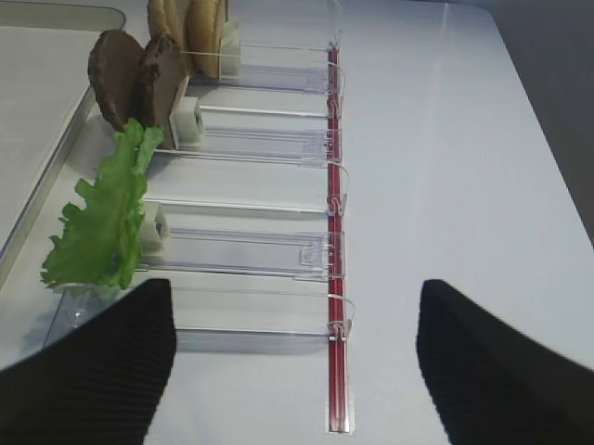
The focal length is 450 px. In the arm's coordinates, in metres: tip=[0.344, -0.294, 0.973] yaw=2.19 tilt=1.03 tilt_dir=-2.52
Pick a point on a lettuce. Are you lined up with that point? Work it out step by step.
Lettuce: at (97, 247)
Going straight down, the gripper lands at: (295, 437)
Gap right in the picture ≈ -0.106 m
Gap up in the picture ≈ 0.078 m
Picture right, in the arm's axes = (cos(yaw), sin(yaw)) = (cos(2.19), sin(2.19)) = (-0.580, 0.814)
Picture up, in the arm's axes = (-sin(yaw), cos(yaw)) = (-0.814, -0.580)
Move = gap right × picture right + gap up × picture up = -0.106 × (-0.580, 0.814) + 0.078 × (-0.814, -0.580) = (-0.002, -0.132) m
Goal = tip + move = (0.344, -0.294) + (-0.002, -0.132) = (0.342, -0.426) m
Distance to move = √((-0.002)² + (-0.132)²) = 0.132 m
Lined up (within 0.02 m)? 0.132 ≥ 0.02, so no
